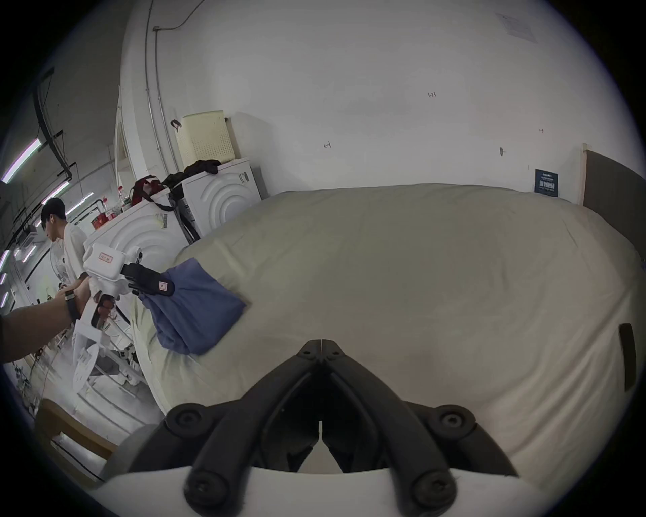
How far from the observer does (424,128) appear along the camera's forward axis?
0.714m

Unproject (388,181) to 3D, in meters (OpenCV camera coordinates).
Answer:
(0.363, -0.433, 0.972)

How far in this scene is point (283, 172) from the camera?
128.5cm

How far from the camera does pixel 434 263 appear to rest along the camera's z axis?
0.318 m

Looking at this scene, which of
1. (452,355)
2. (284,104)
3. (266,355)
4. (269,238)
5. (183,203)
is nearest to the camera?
(452,355)

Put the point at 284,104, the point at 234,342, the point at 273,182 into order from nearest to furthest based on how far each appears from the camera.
the point at 234,342 → the point at 284,104 → the point at 273,182

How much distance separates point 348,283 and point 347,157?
928 millimetres

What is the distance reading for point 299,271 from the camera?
40.4cm

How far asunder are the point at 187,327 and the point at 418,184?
0.980 m

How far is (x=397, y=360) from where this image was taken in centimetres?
19.7

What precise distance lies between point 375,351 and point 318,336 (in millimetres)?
83

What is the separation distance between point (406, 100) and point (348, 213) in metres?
0.710

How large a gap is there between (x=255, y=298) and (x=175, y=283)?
0.570 ft

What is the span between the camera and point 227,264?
1.706 feet

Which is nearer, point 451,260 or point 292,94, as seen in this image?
point 451,260

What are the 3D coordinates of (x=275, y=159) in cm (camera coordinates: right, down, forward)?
(-34.9, -72.8, 125.1)

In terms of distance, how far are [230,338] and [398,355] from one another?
0.853 ft

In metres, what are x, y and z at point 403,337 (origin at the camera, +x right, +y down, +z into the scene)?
(0.103, 0.102, 0.220)

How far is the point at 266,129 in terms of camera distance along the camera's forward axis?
113.0cm

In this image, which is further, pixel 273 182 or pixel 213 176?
pixel 273 182

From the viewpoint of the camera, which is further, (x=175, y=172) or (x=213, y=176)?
(x=175, y=172)

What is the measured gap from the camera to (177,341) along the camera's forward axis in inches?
9.63

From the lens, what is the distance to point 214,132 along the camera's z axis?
43.00 inches
